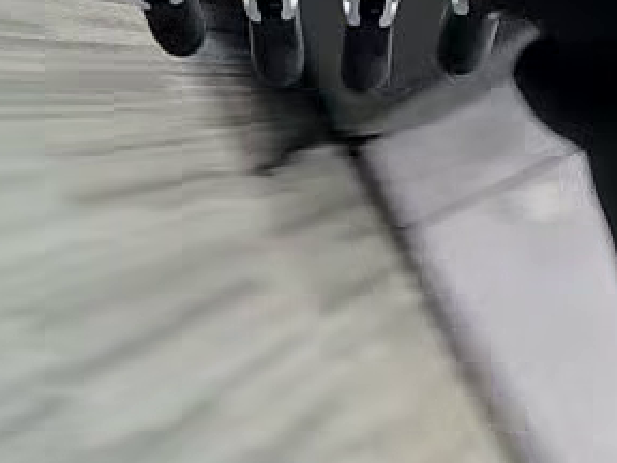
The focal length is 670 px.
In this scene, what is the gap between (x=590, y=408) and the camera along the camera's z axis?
136.0 centimetres

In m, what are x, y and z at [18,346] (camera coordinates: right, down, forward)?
(-0.318, 0.124, 0.771)

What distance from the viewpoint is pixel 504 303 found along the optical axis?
4.522 feet

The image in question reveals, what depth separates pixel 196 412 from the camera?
3.065 feet

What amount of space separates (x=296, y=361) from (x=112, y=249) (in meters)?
0.381

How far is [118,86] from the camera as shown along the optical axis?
1026mm

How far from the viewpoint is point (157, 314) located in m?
0.938

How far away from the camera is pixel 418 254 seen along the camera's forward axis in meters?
1.435

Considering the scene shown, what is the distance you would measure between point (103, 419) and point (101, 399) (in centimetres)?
2.2

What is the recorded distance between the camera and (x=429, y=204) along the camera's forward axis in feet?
4.572

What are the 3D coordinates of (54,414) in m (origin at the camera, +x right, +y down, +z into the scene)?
(-0.280, 0.200, 0.782)

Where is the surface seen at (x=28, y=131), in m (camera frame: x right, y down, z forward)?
(-0.359, -0.130, 0.872)

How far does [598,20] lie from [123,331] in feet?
2.895

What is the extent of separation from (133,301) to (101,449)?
187mm

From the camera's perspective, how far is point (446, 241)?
1396 mm

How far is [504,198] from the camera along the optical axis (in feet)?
4.314
